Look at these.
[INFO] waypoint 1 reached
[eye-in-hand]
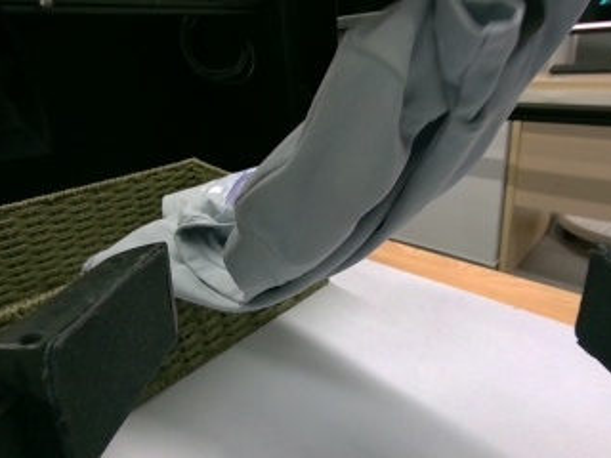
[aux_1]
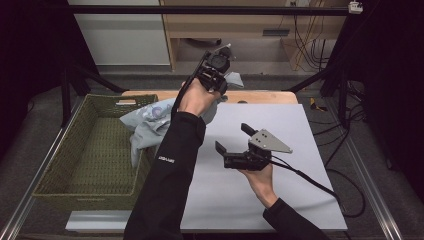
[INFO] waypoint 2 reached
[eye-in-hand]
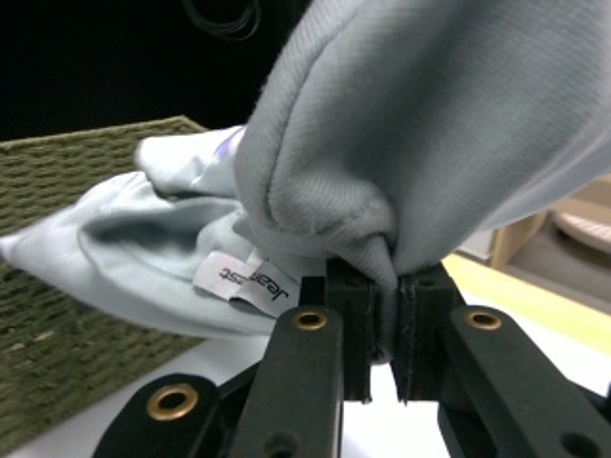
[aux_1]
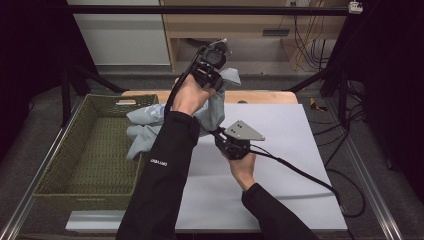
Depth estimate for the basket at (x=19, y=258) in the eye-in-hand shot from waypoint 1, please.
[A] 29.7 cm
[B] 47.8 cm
B
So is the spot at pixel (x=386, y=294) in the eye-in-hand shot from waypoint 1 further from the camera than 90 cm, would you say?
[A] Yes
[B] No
B
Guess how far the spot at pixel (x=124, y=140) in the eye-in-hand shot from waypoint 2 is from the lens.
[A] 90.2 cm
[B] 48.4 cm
B
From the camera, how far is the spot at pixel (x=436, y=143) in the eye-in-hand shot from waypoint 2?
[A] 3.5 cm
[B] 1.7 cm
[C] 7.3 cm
C
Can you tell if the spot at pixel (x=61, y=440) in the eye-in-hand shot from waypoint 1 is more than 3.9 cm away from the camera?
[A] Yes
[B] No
A
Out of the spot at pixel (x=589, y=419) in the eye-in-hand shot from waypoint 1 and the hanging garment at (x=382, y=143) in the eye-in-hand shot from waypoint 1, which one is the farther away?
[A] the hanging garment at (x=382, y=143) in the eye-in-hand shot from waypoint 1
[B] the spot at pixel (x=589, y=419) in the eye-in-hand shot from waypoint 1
B
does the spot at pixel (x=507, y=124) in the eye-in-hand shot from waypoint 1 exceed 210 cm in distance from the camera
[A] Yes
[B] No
B
